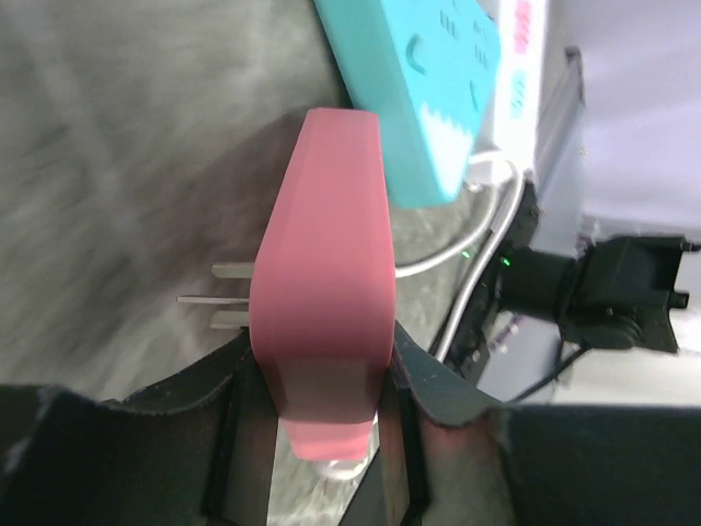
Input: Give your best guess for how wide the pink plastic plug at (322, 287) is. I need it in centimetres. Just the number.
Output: 3.3
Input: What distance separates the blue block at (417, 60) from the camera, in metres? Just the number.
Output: 0.179
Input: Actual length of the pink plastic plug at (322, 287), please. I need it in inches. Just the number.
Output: 5.4
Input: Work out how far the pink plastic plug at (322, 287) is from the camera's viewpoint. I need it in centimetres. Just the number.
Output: 9.9
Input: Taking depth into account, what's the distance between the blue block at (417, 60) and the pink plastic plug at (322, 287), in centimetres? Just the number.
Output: 12.6
